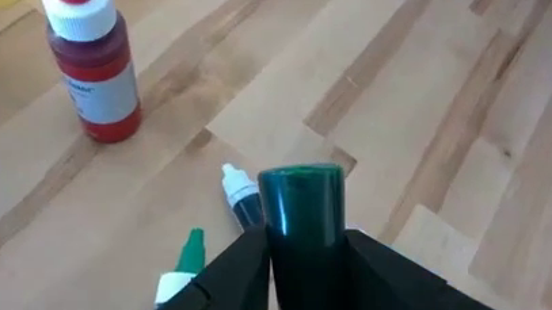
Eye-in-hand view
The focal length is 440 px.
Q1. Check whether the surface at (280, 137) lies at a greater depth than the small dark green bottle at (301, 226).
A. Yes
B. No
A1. A

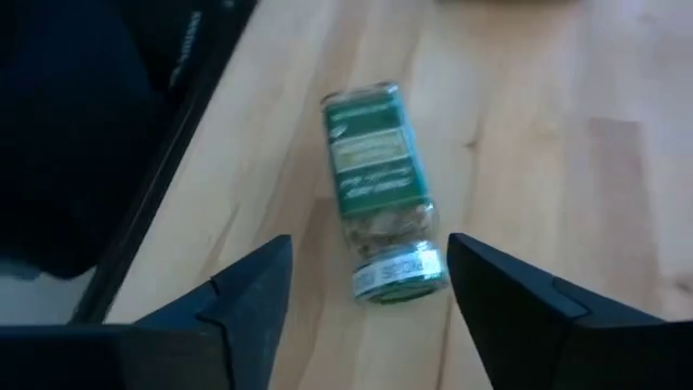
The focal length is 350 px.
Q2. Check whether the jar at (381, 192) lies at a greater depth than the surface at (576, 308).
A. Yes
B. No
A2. A

